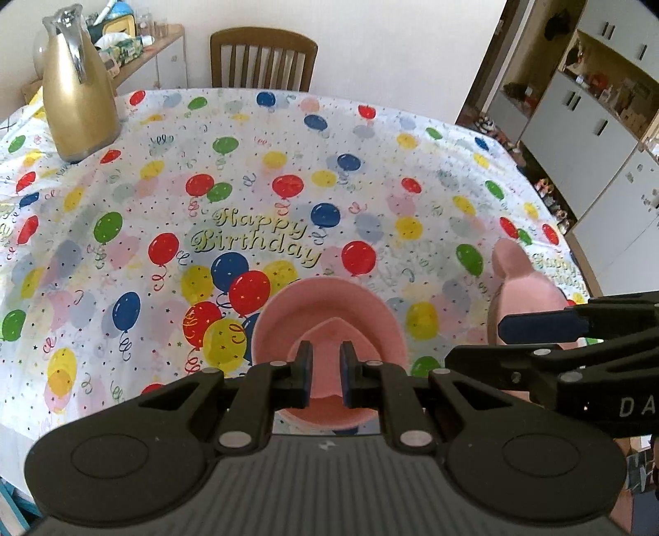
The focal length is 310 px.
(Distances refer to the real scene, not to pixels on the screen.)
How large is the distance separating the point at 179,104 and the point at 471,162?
62.0cm

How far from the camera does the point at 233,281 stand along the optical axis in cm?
32.7

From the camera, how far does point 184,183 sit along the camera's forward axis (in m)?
0.394

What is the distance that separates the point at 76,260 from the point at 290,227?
0.288m

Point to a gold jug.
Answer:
[78,103]

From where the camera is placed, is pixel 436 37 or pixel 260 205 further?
pixel 436 37

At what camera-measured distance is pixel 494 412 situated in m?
0.063

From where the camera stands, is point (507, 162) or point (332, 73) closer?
point (507, 162)

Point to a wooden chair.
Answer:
[264,62]

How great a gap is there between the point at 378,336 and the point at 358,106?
21.51 inches

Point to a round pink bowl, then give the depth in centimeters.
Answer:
[330,297], 24.5 centimeters

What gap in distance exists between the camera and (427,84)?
1.158 m

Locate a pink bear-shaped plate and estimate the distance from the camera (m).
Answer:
(523,285), 0.348 m

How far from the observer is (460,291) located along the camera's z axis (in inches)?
14.63

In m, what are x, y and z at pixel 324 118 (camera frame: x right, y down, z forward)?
(-0.003, -0.308, 0.551)

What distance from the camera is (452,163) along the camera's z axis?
0.545 m

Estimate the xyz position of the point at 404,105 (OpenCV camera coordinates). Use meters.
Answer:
(0.366, -0.795, 1.259)

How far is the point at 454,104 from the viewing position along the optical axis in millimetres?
1244

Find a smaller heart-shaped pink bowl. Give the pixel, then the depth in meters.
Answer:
(330, 330), 0.248 meters

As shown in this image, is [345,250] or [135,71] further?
[135,71]

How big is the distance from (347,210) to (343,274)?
0.104 metres

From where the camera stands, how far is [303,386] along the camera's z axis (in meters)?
0.100
